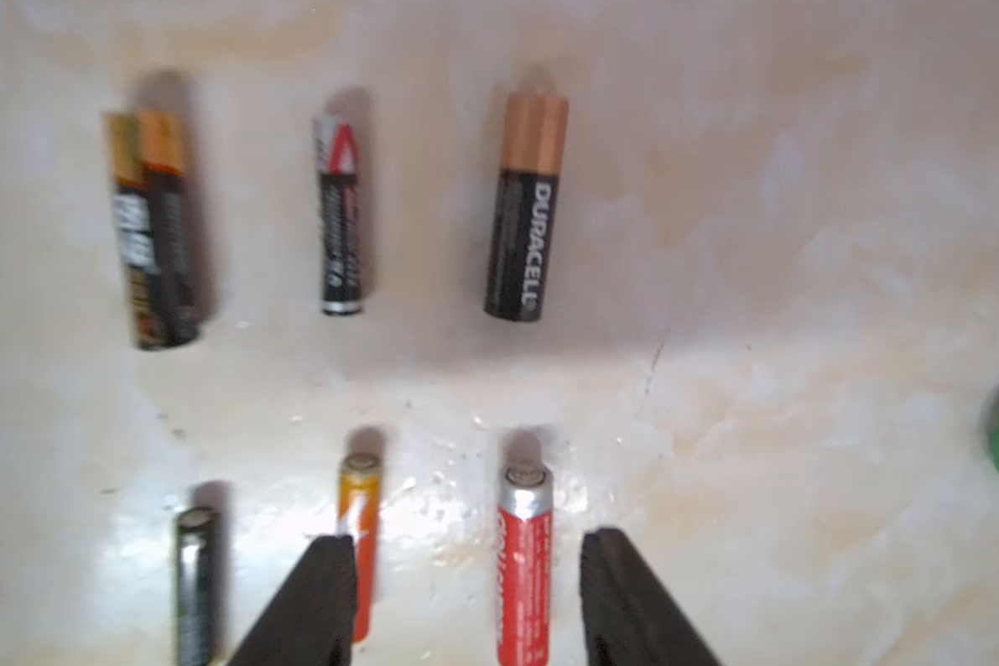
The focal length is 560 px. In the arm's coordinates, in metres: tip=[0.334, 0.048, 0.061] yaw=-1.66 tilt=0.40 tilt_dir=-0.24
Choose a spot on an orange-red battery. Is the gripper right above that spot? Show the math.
Orange-red battery: pixel (364, 469)
Where the gripper would land: (452, 449)
Gap right in the image ≈ -0.023 m
Gap up in the image ≈ -0.002 m
Image right, in the arm's axes = (cos(yaw), sin(yaw)) = (cos(-1.66), sin(-1.66)) = (-0.089, -0.996)
Image up, in the arm's axes = (-sin(yaw), cos(yaw)) = (0.996, -0.089)
Move = gap right * image right + gap up * image up = -0.023 * (-0.089, -0.996) + (-0.002) * (0.996, -0.089) = (0.000, 0.023) m
Target = tip + move = (0.334, 0.048) + (0.000, 0.023) = (0.334, 0.071) m
Distance to move = sqrt(0.000^2 + 0.023^2) = 0.023 m
Lined up (within 0.02 m)? 0.023 >= 0.02, so no
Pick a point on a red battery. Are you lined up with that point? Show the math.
Red battery: pixel (526, 480)
Where the gripper would land: (452, 449)
Gap right in the image ≈ 0.019 m
Gap up in the image ≈ -0.006 m
Image right, in the arm's axes = (cos(yaw), sin(yaw)) = (cos(-1.66), sin(-1.66)) = (-0.089, -0.996)
Image up, in the arm's axes = (-sin(yaw), cos(yaw)) = (0.996, -0.089)
Move = gap right * image right + gap up * image up = 0.019 * (-0.089, -0.996) + (-0.006) * (0.996, -0.089) = (-0.008, -0.018) m
Target = tip + move = (0.334, 0.048) + (-0.008, -0.018) = (0.326, 0.030) m
Distance to move = sqrt((-0.008)^2 + (-0.018)^2) = 0.01970 m
Lined up (within 0.02 m)? 0.01970 < 0.02, so yes
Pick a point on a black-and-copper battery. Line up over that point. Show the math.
Black-and-copper battery: pixel (537, 112)
Where the gripper would land: (452, 449)
Gap right in the image ≈ 0.017 m
Gap up in the image ≈ 0.078 m
Image right, in the arm's axes = (cos(yaw), sin(yaw)) = (cos(-1.66), sin(-1.66)) = (-0.089, -0.996)
Image up, in the arm's axes = (-sin(yaw), cos(yaw)) = (0.996, -0.089)
Move = gap right * image right + gap up * image up = 0.017 * (-0.089, -0.996) + 0.078 * (0.996, -0.089) = (0.076, -0.024) m
Target = tip + move = (0.334, 0.048) + (0.076, -0.024) = (0.410, 0.024) m
Distance to move = sqrt(0.076^2 + (-0.024)^2) = 0.080 m
Lined up before the move (within 0.02 m)? 0.080 >= 0.02, so no
